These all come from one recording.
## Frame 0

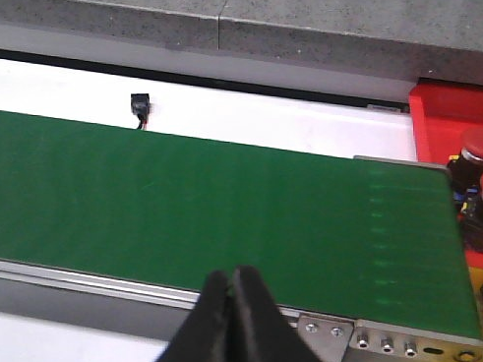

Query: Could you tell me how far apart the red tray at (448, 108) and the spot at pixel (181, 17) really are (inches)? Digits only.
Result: 12.2
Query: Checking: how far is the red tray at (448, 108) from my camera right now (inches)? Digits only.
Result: 21.5
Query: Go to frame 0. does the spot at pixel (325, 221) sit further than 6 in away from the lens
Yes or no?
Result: Yes
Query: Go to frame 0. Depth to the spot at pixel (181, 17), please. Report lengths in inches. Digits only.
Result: 20.5
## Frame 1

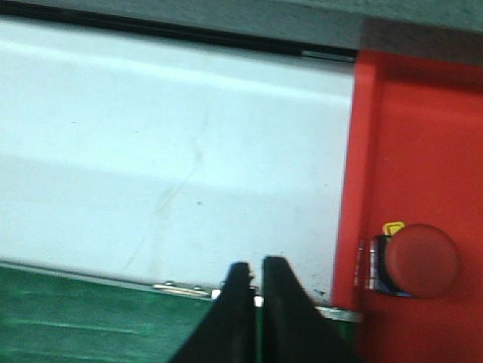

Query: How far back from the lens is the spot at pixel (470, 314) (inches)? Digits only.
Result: 12.7
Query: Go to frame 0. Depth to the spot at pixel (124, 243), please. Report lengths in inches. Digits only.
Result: 13.0
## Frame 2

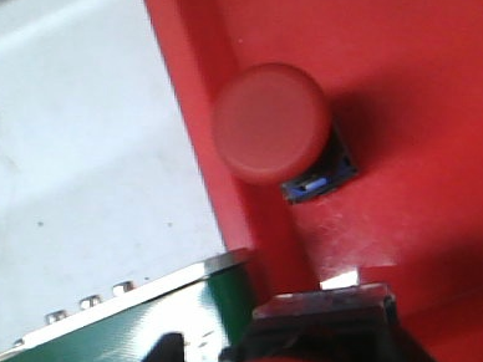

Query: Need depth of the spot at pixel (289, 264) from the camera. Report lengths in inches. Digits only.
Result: 9.6
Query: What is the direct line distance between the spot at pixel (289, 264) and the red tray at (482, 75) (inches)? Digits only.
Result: 4.3
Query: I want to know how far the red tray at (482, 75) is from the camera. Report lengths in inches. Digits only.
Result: 9.6
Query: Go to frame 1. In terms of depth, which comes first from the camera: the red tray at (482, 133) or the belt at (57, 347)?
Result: belt
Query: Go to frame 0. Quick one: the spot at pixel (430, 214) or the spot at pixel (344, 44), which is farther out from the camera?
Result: spot at pixel (344, 44)
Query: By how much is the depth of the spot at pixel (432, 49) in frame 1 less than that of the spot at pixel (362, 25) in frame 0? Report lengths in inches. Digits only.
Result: 8.9
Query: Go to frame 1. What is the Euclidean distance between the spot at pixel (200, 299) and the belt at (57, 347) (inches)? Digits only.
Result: 3.0
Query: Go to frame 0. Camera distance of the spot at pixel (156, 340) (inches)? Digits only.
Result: 14.1
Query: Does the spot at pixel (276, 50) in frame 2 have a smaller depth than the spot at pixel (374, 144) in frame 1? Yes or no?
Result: Yes
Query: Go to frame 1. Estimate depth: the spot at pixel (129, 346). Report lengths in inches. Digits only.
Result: 10.4
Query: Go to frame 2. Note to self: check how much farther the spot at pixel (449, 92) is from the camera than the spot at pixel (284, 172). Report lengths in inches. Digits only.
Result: 2.4
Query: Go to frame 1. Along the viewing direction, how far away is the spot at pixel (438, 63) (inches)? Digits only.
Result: 12.4
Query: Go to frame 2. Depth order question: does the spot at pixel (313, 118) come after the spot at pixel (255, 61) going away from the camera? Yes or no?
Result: No
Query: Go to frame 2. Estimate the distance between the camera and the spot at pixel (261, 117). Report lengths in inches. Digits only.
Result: 7.5
